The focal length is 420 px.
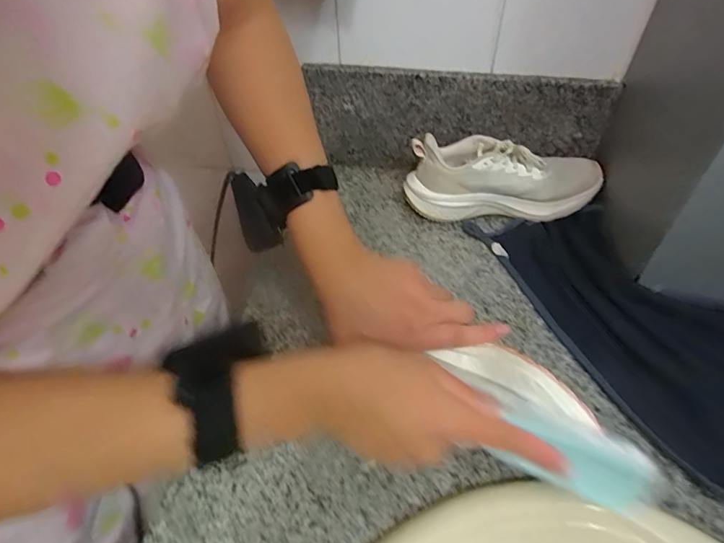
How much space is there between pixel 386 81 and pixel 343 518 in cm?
48.5

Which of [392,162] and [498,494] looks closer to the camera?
[498,494]

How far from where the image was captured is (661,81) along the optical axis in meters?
0.499

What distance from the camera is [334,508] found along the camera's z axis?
1.135ft

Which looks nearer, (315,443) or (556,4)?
(315,443)

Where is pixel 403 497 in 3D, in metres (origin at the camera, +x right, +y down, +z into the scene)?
(0.033, 0.178, 0.352)

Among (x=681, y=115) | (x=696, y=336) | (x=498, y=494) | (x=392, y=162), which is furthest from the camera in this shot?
(x=392, y=162)

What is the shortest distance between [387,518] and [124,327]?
9.77 inches

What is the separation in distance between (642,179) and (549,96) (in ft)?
0.647

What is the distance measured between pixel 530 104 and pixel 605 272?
0.764 feet

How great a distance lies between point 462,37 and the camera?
0.493 metres

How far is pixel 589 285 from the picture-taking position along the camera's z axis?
47.7cm

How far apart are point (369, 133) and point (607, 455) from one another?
1.553 ft

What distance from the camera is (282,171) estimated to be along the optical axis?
1.148ft

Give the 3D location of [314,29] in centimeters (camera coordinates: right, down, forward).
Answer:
(-6.1, -31.0, 51.7)

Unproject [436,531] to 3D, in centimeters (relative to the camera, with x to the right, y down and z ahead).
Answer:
(5.7, 19.7, 33.9)

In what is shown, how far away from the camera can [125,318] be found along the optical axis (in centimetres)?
31.6

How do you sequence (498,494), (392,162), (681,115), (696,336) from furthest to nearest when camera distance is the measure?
(392,162) → (681,115) → (696,336) → (498,494)

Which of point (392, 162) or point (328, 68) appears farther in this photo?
point (392, 162)

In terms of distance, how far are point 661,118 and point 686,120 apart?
40mm

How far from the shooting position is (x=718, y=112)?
17.41 inches

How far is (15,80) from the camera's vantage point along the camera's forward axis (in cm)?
17.7

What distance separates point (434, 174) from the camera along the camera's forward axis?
0.522 meters
